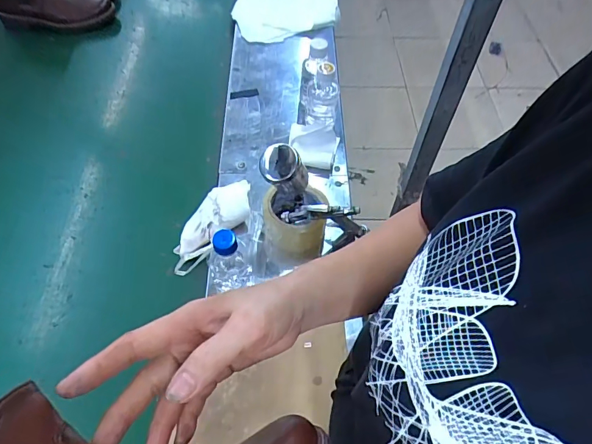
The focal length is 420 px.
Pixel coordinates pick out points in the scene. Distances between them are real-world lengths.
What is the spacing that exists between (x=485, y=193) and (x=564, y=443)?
0.136 m

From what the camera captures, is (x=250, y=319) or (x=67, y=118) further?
(x=67, y=118)

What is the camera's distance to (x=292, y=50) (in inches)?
38.08

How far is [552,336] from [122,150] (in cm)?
85.2

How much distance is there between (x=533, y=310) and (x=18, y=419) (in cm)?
27.2

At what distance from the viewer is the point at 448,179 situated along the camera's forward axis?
1.255 feet

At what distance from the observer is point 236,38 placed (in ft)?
3.447

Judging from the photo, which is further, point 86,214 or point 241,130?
point 241,130

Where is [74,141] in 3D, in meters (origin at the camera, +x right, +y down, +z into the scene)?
(-0.456, -0.165, 0.867)

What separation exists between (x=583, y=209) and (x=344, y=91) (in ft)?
6.583

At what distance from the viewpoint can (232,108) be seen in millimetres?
880

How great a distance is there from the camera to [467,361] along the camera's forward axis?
0.725 feet

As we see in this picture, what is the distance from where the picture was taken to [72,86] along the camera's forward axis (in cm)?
94.2

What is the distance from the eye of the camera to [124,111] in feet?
3.046

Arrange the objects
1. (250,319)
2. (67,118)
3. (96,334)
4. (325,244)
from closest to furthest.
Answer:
(250,319), (96,334), (325,244), (67,118)

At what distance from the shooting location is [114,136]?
0.880 m

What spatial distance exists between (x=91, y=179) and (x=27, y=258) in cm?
18.7

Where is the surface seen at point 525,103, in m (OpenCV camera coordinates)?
(1.136, -0.586, 2.078)

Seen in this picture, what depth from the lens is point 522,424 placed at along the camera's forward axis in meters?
0.191

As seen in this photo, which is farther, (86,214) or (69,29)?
(69,29)

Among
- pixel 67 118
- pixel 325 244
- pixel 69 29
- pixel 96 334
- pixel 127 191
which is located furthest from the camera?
pixel 69 29

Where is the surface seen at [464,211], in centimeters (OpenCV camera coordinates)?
(10.6, -0.7, 26.4)
